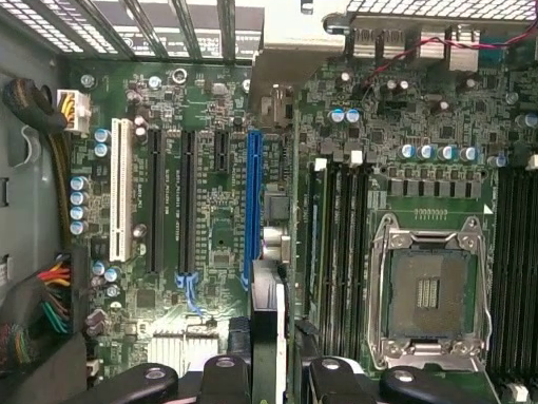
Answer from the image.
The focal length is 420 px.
**Planning a pinch grasp on the CPU socket near (428, 315): how wide is it, in centimetres?**
From the image, the width of the CPU socket near (428, 315) is estimated at 7.9 cm.

